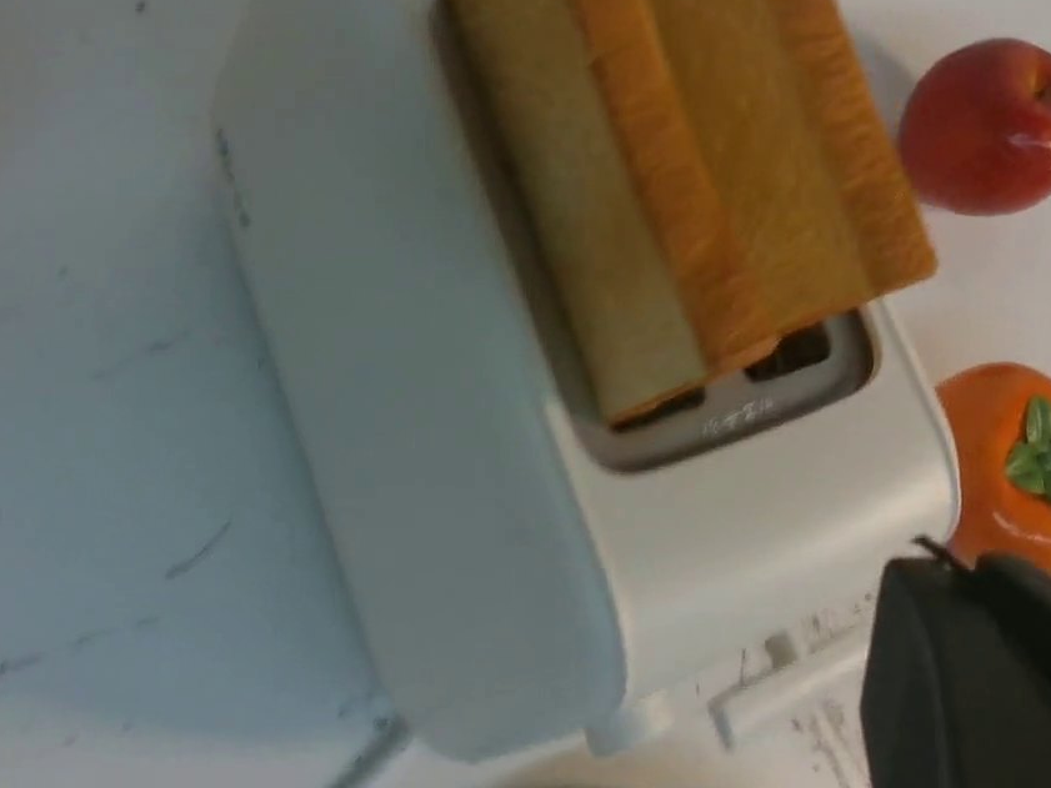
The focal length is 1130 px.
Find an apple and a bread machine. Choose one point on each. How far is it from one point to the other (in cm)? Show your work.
Apple: pixel (995, 111), depth ≈ 49.9 cm
Bread machine: pixel (572, 552), depth ≈ 23.0 cm
Offset across the image ≈ 24.6 cm
Depth offset = 49.9 - 23.0 = 26.9 cm
Total distance = √(offset across the image² + depth offset²) = √(24.6² + 26.9²) = 36.5 cm
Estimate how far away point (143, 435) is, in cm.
35.8
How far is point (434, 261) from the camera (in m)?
0.26
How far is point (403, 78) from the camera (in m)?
0.26
